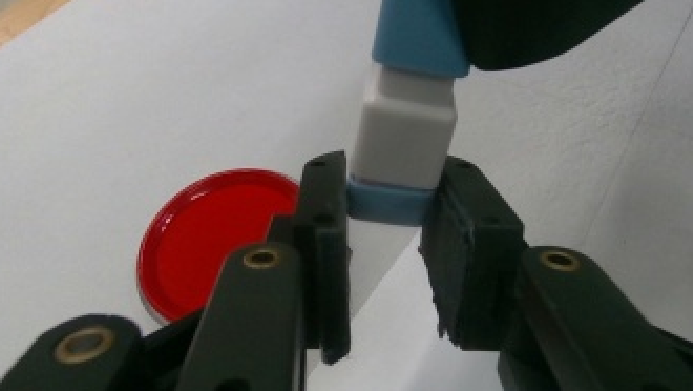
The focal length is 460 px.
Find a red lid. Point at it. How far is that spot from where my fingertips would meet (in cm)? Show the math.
Where the fingertips would meet: at (375, 215), depth: about 10.8 cm
Red lid: at (215, 219), depth: about 19.4 cm
Forward = object depth - fingertip depth = 19.4 - 10.8 = 8.6 cm
Right of the fingertips: about -6.4 cm
Down from the fingertips: about -0.2 cm
Distance = sqrt(forward^2 + right^2 + down^2) = sqrt(8.6^2 + (-6.4)^2 + (-0.2)^2) = 10.7 cm
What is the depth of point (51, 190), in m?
0.234
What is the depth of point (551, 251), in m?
0.081
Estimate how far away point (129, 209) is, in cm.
22.0
